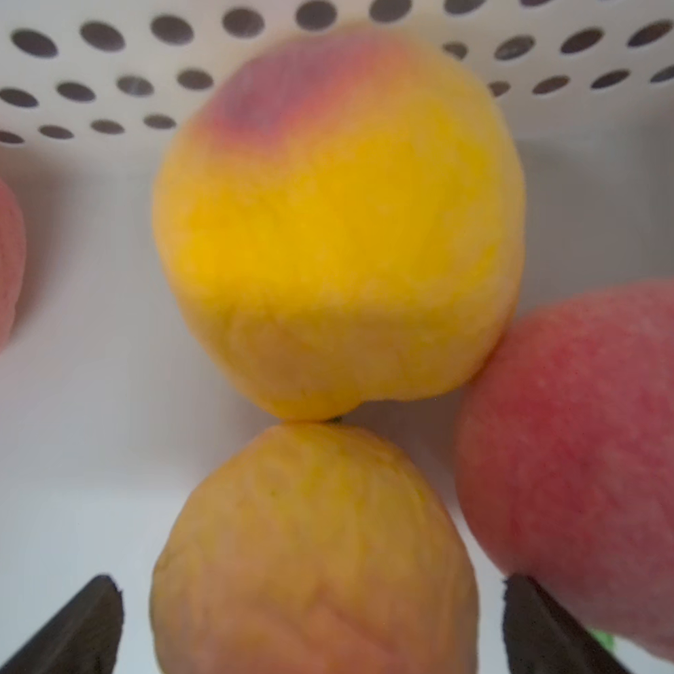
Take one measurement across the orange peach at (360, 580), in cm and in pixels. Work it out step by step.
Actual size ≈ 6.0 cm
Opposite edges: (152, 580), (475, 580)
Apparent size = 475 − 152 = 323 px
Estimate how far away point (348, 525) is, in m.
0.077
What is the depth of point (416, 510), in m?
0.084
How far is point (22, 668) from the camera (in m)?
0.069
